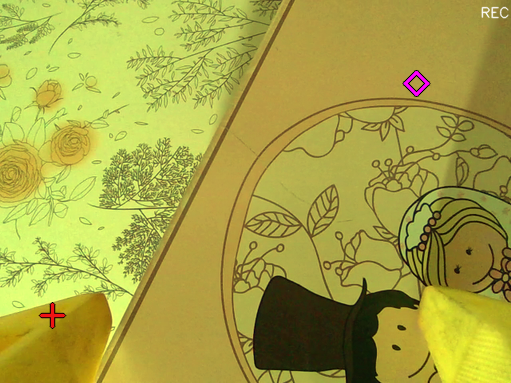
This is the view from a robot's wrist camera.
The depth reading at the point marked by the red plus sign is 77 millimetres.
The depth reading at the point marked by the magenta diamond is 103 millimetres.
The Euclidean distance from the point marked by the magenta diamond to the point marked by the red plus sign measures 127 millimetres.
